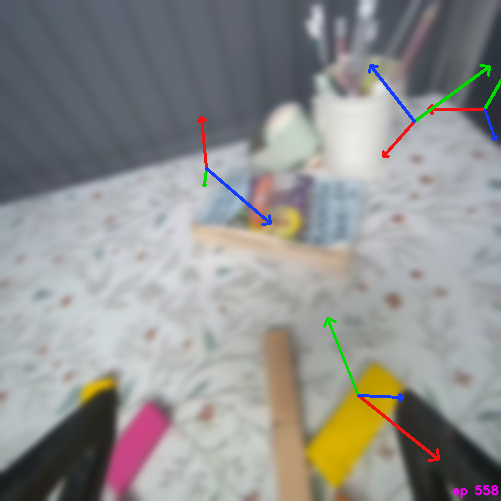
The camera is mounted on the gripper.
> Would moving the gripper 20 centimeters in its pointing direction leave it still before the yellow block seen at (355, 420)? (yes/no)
No.
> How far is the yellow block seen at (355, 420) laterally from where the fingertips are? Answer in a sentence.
It comes to 7.7 centimeters right.
